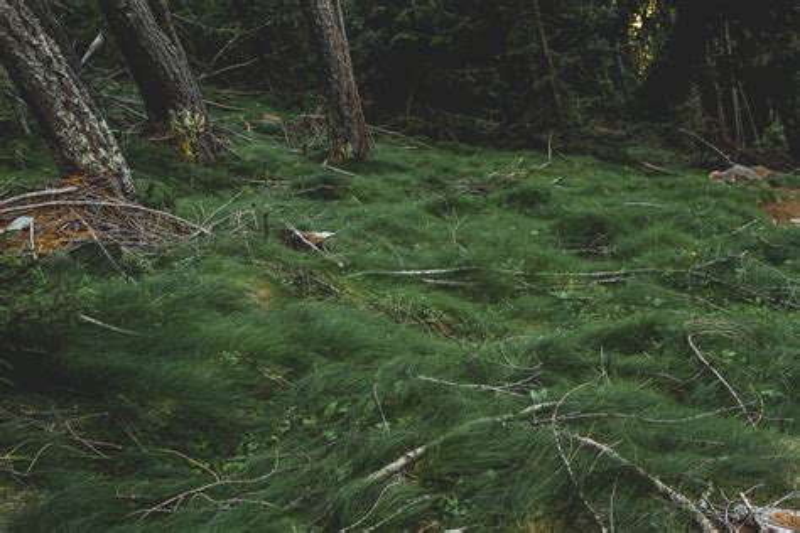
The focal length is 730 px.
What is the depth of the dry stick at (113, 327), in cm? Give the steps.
Edges: (77, 315), (141, 336)
Physical span ≈ 30.4 cm
Span in the image = √((141 − 77)² + (336 − 315)²) = 67 px
Distance = focal length × physical span / span in the image = 730 × 30.4 / 67 = 331.2 cm
